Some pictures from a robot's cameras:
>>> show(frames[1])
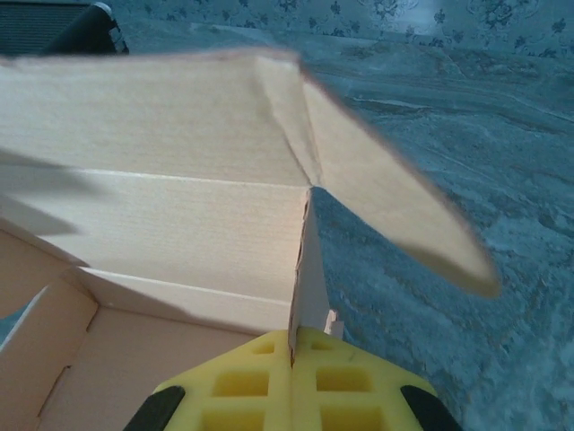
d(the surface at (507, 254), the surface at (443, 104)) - 15.5 centimetres
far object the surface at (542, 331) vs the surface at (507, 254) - The surface at (507, 254)
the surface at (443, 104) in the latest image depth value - 31.3 centimetres
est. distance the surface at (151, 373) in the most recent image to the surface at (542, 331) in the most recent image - 21.8 centimetres
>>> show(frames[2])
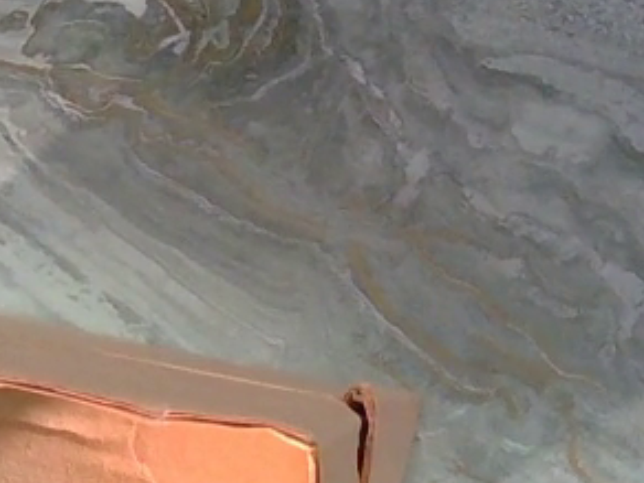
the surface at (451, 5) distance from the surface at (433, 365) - 9.8 centimetres
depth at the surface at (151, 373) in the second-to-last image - 19.2 centimetres
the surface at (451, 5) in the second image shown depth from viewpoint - 23.7 centimetres
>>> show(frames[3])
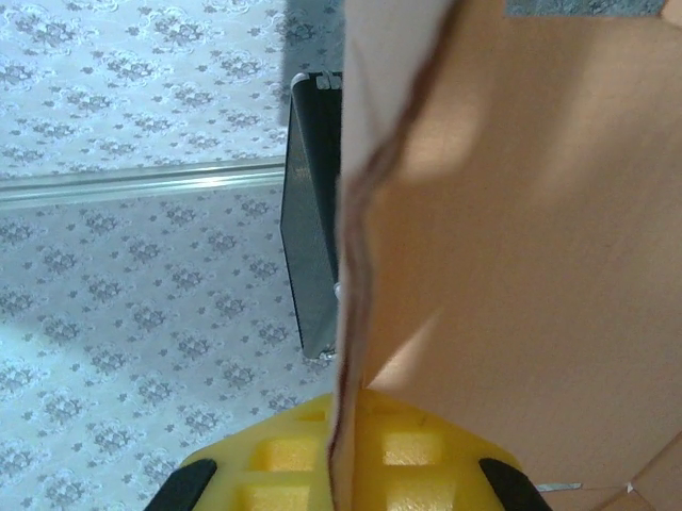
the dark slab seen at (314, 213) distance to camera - 33.1 centimetres
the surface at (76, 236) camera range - 69.4 centimetres
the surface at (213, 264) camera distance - 72.3 centimetres
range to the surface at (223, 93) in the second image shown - 24.3 centimetres
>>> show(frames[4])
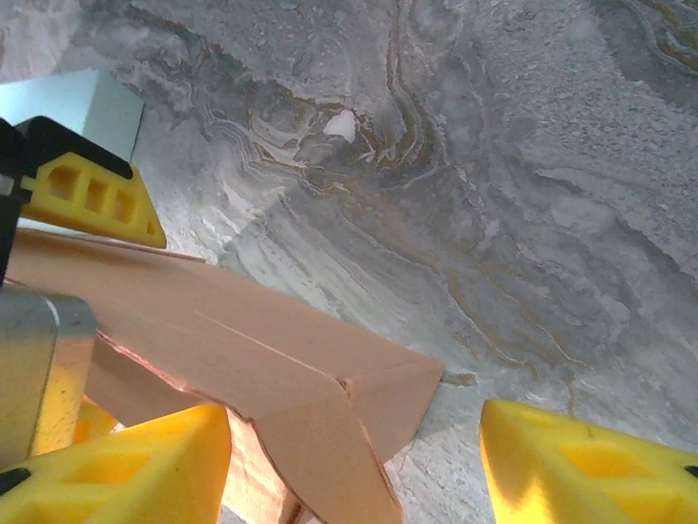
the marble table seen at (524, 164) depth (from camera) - 20.0 centimetres
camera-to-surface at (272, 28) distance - 28.3 centimetres
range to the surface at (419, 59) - 23.4 centimetres
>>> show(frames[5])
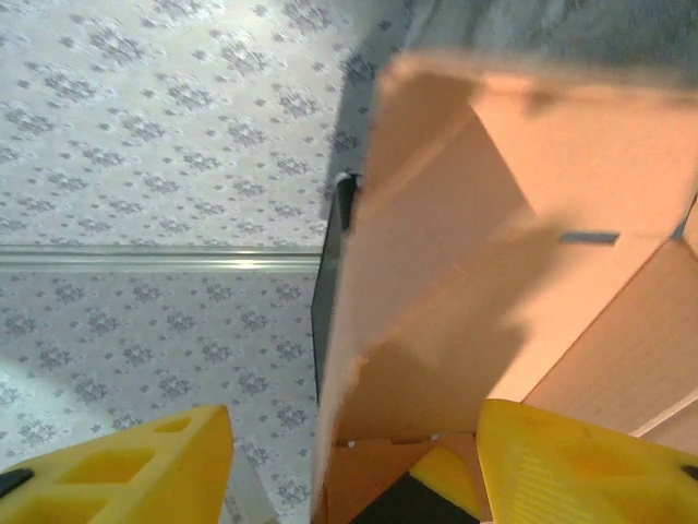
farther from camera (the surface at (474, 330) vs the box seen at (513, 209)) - The surface at (474, 330)
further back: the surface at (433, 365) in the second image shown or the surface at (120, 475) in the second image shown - The surface at (433, 365) in the second image shown
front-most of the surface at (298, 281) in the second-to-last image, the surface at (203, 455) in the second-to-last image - The surface at (203, 455) in the second-to-last image
